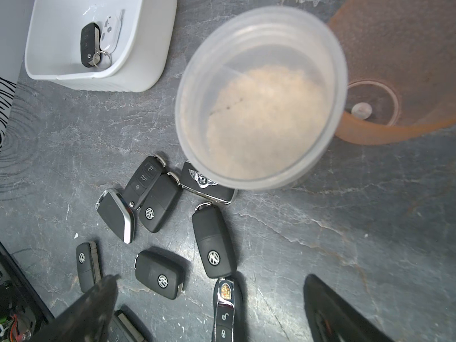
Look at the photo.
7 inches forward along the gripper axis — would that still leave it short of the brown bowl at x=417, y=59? No
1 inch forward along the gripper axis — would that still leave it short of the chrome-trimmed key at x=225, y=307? Yes
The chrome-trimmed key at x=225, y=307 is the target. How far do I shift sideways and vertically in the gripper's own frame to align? Right by 0.5 inches and down by 3.8 inches
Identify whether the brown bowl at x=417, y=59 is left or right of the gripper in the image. Right
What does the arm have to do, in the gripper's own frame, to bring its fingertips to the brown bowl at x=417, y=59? Right by 5.1 inches, up by 3.6 inches and forward by 2.9 inches
